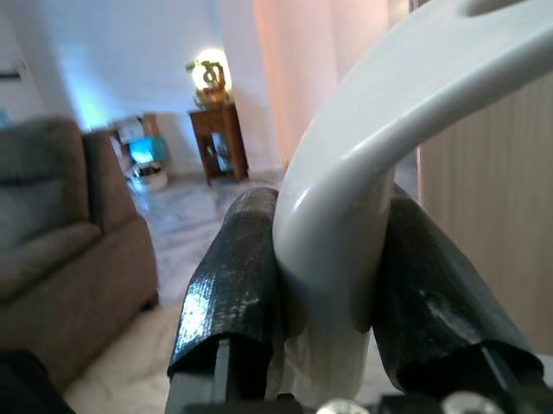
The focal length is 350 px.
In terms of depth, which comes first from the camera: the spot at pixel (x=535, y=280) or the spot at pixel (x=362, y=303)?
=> It's the spot at pixel (x=362, y=303).
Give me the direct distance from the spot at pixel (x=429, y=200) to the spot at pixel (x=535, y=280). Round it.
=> Around 35 cm, point to point.
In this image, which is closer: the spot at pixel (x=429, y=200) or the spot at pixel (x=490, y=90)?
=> The spot at pixel (x=490, y=90) is closest.
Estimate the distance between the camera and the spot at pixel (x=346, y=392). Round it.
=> Depth: 9 cm.
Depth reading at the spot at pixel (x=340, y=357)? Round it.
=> About 8 cm from the camera.
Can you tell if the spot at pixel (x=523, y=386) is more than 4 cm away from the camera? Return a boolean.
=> True
